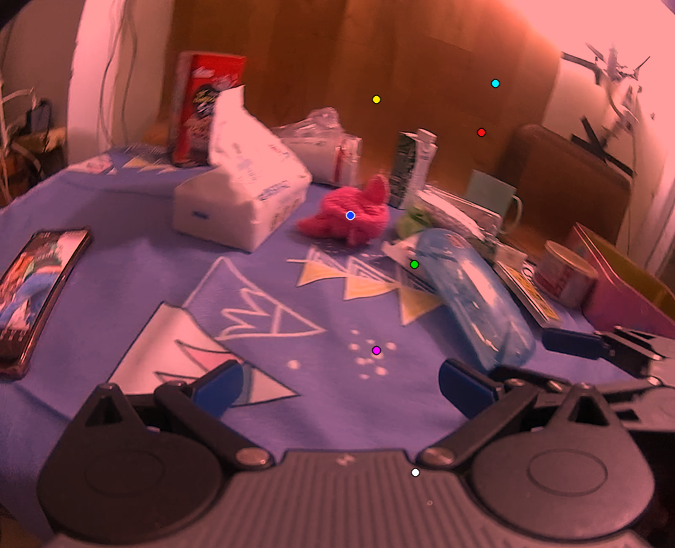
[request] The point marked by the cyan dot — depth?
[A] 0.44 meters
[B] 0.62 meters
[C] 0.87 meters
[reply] A
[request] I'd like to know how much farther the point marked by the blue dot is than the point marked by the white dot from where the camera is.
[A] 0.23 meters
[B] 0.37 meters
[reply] A
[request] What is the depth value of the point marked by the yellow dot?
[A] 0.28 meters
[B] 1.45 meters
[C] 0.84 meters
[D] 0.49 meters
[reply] D
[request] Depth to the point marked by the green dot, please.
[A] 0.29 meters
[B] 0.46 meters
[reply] A
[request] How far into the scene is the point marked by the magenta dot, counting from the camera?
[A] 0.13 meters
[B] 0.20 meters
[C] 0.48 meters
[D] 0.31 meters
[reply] B
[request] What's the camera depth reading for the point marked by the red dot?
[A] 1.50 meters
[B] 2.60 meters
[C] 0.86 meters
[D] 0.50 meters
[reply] D
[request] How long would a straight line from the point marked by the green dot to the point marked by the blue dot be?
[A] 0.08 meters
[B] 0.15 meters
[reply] A
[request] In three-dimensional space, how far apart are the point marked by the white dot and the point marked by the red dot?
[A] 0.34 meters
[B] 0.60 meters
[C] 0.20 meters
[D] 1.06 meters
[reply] B
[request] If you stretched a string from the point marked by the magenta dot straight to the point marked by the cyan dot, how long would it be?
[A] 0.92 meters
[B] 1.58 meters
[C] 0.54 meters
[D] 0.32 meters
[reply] C
